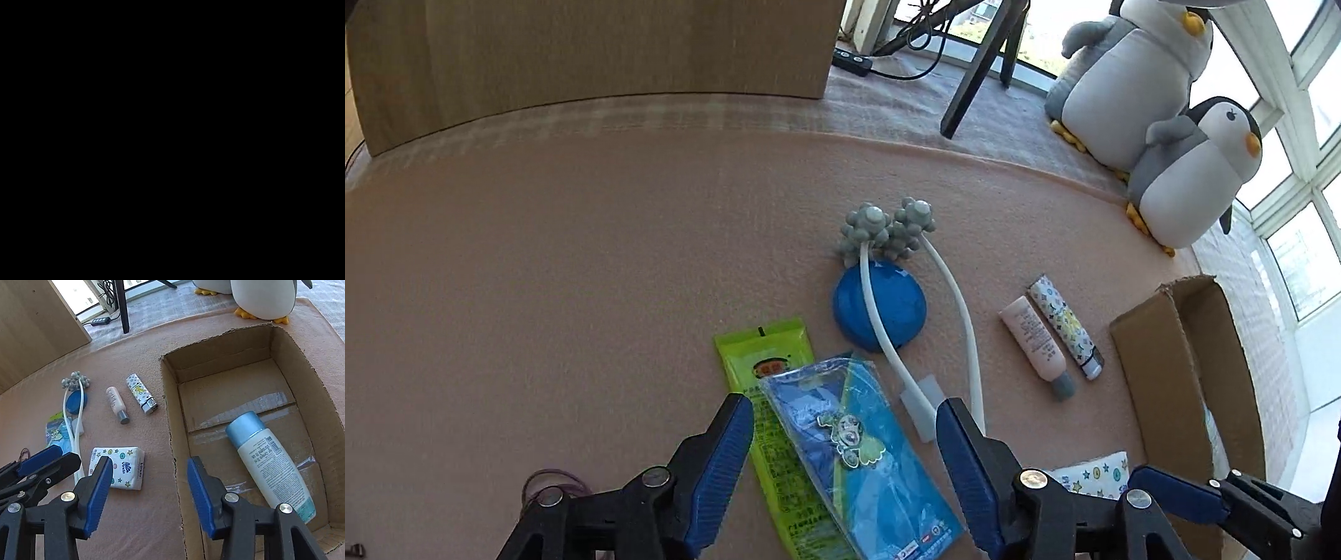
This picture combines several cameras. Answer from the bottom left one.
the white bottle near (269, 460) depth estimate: 170 millimetres
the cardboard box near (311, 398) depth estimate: 175 millimetres
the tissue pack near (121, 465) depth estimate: 228 millimetres
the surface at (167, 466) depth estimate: 240 millimetres
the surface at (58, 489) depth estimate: 274 millimetres
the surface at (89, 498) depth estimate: 74 millimetres
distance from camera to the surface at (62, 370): 421 millimetres
